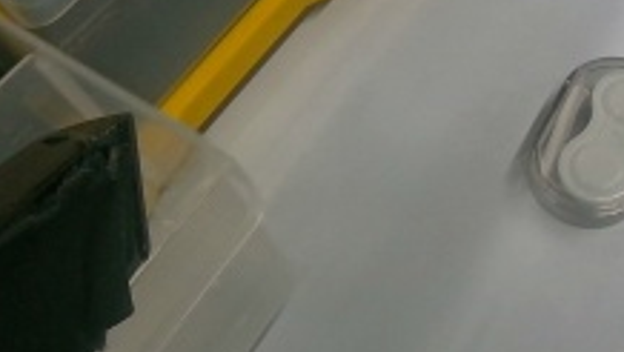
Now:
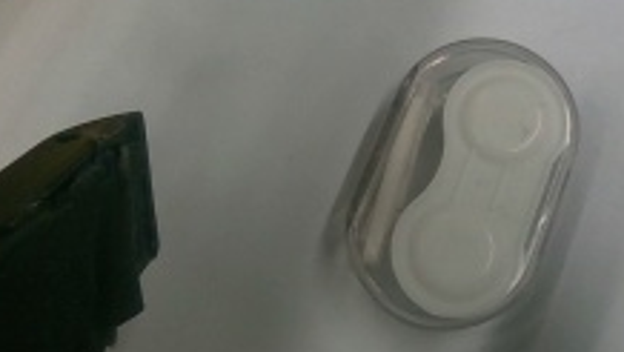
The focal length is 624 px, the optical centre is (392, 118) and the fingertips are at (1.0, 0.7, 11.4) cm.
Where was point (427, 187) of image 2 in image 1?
[582, 132]
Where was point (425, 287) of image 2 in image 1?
[578, 185]
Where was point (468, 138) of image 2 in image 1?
[607, 109]
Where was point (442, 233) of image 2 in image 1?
[590, 157]
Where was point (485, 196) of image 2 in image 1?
[617, 139]
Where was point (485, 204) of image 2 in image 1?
[617, 144]
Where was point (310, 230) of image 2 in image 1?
[500, 166]
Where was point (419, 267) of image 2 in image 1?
[575, 174]
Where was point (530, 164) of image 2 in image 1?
out of view
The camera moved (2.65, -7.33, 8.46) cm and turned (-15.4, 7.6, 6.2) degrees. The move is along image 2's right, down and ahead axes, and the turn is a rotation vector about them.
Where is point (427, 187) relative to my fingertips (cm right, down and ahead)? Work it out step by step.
Same point in image 1: (582, 132)
Lens distortion: small
With the camera's turn undone = (582, 132) rotated by (15.4, -7.6, -6.2) degrees = (490, -53)
Shift in y = -53 − 187 = -240 px
Pixels from centre = -53 − 118 = -171 px
Depth = (focal length × move down − pixels from centre × move ahead) / shift = (624 × (-7.33) − (-171) × 8.46) / (-240) = (-4573.92 − (-1446.66)) / (-240) = -3127.26 / (-240) = 13.0 cm
Right of the camera = (x − centre x) × depth / focal length = (427 − 392) × 13.0 / 624 = 0.7 cm
Down from the camera = (y − centre y) × depth / focal length = (187 − 118) × 13.0 / 624 = 1.4 cm
Offset = (right, down, depth) − fingertips = (0.7, 1.4, 13.0) − (1.0, 0.7, 11.4) = (-0.3, 0.7, 1.6) cm
Would closing now pinch that exact spot? maybe
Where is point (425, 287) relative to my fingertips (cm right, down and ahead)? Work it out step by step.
Same point in image 1: (578, 185)
Lens distortion: small
With the camera's turn undone = (578, 185) rotated by (15.4, -7.6, -6.2) degrees = (489, 1)
Shift in y = 1 − 287 = -286 px
Pixels from centre = 1 − 118 = -117 px
Depth = (focal length × move down − pixels from centre × move ahead) / shift = (624 × (-7.33) − (-117) × 8.46) / (-286) = (-4573.92 − (-989.82)) / (-286) = -3584.1 / (-286) = 12.5 cm
Right of the camera = (x − centre x) × depth / focal length = (425 − 392) × 12.5 / 624 = 0.7 cm
Down from the camera = (y − centre y) × depth / focal length = (287 − 118) × 12.5 / 624 = 3.4 cm
Offset = (right, down, depth) − fingertips = (0.7, 3.4, 12.5) − (1.0, 0.7, 11.4) = (-0.3, 2.7, 1.1) cm
Would closing now pinch that exact spot? no
